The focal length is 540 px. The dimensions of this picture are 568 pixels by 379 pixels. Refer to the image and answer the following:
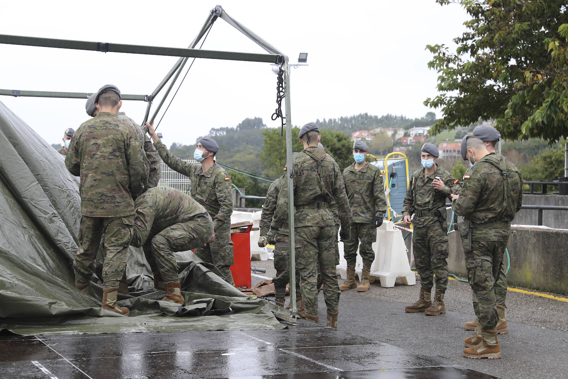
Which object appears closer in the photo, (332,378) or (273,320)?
(332,378)

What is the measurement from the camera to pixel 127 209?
5086mm

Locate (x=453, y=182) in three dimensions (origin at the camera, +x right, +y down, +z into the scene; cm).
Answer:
(224, -10, 714)

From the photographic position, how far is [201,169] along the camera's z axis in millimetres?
7520

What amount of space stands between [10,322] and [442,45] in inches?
644

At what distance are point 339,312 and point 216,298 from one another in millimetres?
2174

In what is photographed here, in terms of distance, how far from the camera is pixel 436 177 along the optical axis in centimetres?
707

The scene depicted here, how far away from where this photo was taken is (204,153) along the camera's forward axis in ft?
24.6

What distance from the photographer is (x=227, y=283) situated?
5934mm

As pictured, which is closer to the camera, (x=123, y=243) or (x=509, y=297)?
(x=123, y=243)

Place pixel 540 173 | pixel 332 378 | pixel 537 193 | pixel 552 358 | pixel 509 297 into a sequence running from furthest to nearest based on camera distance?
pixel 540 173 > pixel 537 193 > pixel 509 297 > pixel 552 358 > pixel 332 378

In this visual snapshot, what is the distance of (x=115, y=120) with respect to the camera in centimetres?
506

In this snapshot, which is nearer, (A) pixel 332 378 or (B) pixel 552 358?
(A) pixel 332 378

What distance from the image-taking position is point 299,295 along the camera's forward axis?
686 cm

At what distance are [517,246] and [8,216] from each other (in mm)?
7067

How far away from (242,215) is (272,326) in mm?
7176

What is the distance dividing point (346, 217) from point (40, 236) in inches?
125

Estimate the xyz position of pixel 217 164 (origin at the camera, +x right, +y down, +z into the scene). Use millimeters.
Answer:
(-969, -365, 7895)

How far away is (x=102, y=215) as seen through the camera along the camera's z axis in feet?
16.3

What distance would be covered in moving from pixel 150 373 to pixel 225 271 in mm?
4059

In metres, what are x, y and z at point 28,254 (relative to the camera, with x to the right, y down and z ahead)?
(-2.40, 0.61, 5.09)

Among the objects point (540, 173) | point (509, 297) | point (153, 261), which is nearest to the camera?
point (153, 261)

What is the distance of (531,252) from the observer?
26.8 feet
